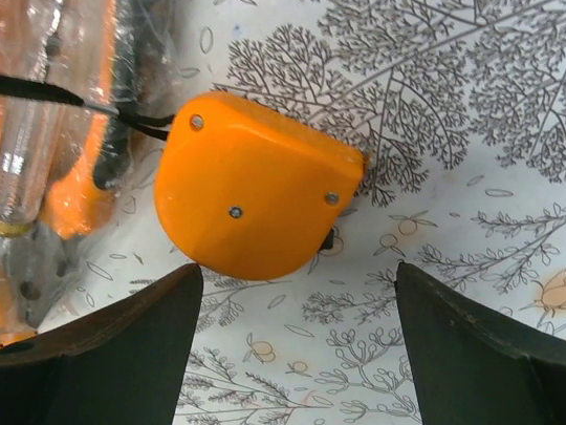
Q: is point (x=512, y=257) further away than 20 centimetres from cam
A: no
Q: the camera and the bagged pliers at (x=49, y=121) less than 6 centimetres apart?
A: no
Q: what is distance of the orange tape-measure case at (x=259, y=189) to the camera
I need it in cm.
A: 13 centimetres
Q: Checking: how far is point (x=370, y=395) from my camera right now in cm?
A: 20 centimetres
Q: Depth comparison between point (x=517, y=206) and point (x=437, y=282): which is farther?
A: point (x=517, y=206)
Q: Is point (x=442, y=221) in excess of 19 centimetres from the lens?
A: no
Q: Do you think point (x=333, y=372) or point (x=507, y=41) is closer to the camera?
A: point (x=507, y=41)
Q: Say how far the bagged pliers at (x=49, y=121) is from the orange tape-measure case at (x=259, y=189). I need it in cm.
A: 7 centimetres
